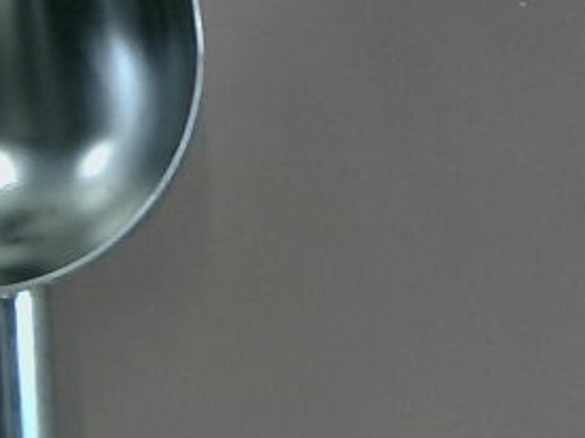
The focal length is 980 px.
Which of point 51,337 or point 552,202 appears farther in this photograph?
point 51,337

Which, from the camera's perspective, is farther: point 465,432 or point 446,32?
point 465,432

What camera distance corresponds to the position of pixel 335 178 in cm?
25.0

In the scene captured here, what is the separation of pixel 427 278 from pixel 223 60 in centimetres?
7.6

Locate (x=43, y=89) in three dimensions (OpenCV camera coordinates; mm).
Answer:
(-61, -32, 241)

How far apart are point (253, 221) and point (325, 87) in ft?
0.129

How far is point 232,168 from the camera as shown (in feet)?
0.828

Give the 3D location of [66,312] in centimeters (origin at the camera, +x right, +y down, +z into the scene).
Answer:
(-5.9, 2.4, 26.5)

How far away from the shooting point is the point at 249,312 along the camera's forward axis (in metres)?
0.259

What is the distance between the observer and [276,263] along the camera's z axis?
25.6 cm

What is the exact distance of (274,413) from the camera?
26.4 cm

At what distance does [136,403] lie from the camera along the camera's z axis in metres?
0.268

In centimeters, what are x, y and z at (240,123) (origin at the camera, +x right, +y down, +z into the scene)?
(-1.3, -2.4, 25.0)

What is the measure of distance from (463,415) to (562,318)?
0.119 ft

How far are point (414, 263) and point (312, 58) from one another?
5.9 cm

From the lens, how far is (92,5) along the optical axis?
238mm

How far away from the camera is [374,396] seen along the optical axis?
0.260 metres

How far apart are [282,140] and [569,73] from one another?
0.074 metres

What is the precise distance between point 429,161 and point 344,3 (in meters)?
0.045

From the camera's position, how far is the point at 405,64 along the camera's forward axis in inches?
9.52
